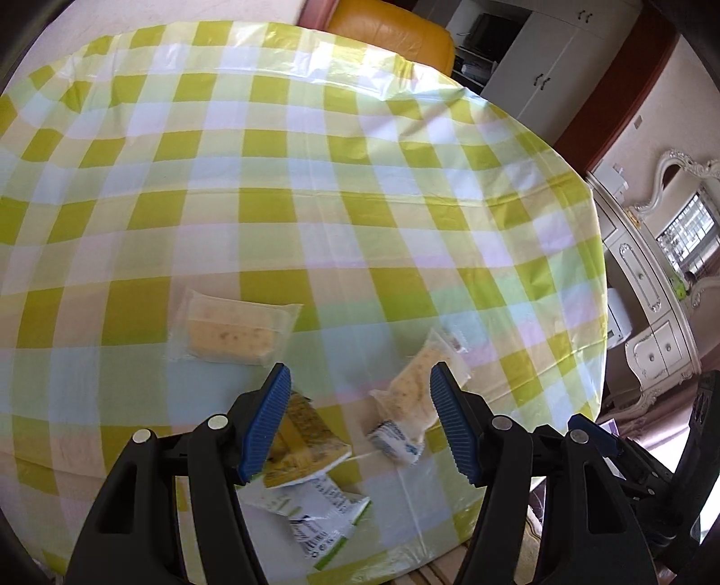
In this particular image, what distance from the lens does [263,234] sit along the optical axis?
0.760ft

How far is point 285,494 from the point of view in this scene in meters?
0.11

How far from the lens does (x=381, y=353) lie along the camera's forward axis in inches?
8.29

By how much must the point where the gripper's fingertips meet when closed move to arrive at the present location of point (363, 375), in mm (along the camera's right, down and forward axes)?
(2, 20, 64)

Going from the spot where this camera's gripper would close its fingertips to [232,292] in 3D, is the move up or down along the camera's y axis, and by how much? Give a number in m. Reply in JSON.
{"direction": "up", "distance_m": 0.040}

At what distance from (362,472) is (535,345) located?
0.25 meters

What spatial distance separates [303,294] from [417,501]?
0.18 m

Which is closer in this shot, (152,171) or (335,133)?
(152,171)

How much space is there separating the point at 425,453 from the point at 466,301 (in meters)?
0.16

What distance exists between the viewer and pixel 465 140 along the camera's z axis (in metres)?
0.40

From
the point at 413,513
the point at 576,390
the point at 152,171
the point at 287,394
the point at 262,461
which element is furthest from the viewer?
the point at 576,390

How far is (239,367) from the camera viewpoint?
0.17m

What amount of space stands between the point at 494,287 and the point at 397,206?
0.15 metres

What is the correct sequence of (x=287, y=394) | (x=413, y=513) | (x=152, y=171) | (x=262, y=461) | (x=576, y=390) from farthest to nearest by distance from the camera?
(x=576, y=390) → (x=152, y=171) → (x=413, y=513) → (x=287, y=394) → (x=262, y=461)

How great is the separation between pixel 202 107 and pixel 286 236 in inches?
9.84

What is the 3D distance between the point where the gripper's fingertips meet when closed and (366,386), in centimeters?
6.7

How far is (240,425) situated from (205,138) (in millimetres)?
339

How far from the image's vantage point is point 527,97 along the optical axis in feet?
4.28

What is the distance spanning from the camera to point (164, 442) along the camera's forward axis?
0.07 metres

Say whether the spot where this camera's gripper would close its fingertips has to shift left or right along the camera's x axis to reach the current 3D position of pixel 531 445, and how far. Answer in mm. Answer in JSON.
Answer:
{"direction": "right", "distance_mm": 50}

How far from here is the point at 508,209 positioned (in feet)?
1.19

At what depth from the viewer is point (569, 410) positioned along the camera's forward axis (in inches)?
9.96

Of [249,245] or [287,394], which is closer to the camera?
[287,394]

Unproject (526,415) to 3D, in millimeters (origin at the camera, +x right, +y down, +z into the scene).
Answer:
(167, 117, 226)

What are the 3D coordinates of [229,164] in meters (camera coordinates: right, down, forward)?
(-0.149, -0.153, 0.261)

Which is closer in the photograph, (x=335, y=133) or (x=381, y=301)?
(x=381, y=301)

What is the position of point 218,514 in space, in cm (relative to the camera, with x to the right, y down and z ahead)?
(-3.1, 4.7, 4.1)
